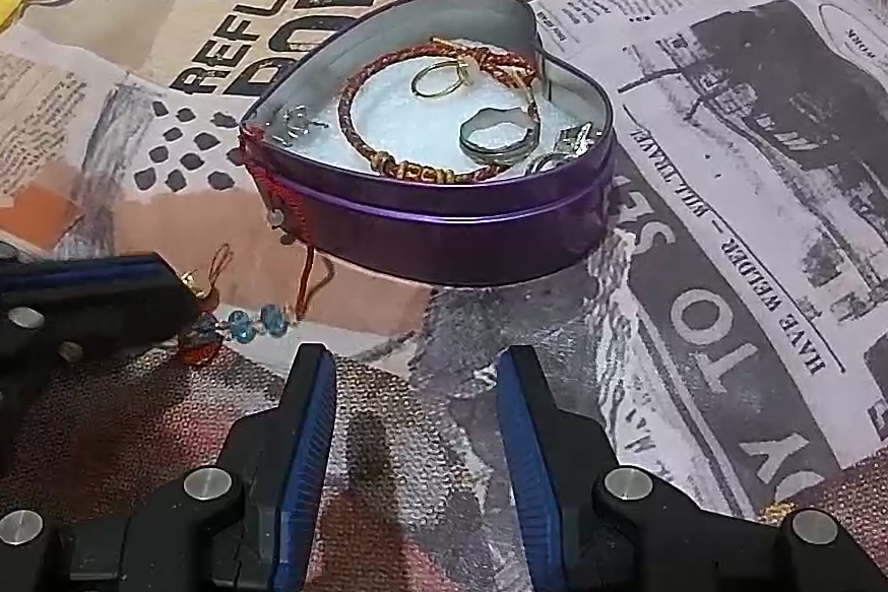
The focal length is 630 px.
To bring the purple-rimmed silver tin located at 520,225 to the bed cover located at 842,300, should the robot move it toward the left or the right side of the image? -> right
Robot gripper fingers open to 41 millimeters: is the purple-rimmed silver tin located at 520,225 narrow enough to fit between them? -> No
